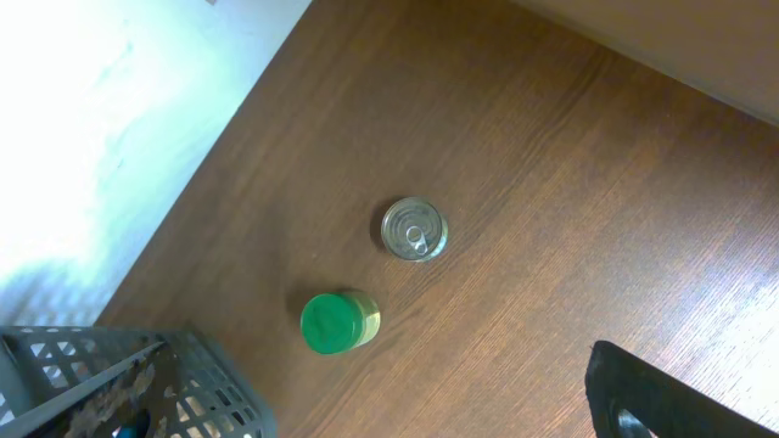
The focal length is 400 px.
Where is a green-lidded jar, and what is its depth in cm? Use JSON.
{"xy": [342, 316], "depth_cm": 42.2}
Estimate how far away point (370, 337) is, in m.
0.476
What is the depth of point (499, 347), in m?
0.445
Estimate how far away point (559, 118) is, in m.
0.457
